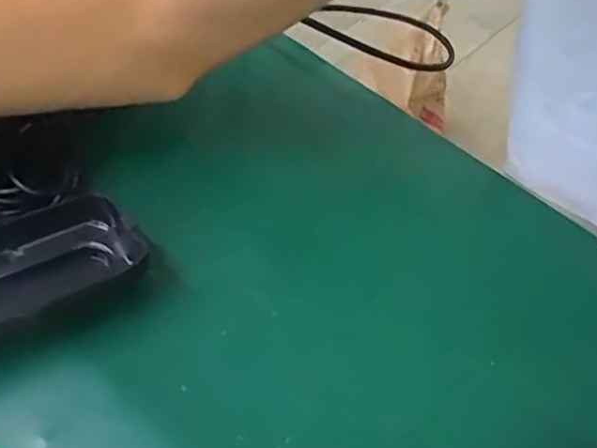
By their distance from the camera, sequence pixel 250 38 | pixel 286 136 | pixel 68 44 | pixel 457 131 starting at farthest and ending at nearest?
1. pixel 457 131
2. pixel 286 136
3. pixel 250 38
4. pixel 68 44

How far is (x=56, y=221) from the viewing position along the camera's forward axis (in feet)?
0.920

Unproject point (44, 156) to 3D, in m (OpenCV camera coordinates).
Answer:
(-0.136, -0.035, 0.318)

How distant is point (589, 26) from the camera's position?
0.802 ft

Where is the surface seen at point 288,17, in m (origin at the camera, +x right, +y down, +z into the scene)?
(-0.005, -0.099, 0.296)

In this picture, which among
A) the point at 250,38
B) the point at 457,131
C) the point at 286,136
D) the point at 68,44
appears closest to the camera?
the point at 68,44

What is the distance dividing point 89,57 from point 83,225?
77mm

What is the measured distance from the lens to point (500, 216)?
369 millimetres

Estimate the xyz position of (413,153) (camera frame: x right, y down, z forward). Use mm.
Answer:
(77, -45, 390)

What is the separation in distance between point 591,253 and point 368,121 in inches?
6.47

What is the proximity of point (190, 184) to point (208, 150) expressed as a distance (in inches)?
1.36

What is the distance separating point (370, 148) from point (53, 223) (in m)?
0.204

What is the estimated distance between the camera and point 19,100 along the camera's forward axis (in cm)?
27.5

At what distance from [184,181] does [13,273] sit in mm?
107

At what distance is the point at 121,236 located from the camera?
0.284m

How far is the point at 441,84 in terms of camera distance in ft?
3.855

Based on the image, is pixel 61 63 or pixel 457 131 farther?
pixel 457 131

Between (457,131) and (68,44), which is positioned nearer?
(68,44)

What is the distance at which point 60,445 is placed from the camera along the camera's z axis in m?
0.227

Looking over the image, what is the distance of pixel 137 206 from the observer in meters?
0.311

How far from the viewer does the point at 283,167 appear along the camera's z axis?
0.369 meters

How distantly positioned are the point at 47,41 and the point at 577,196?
0.293m
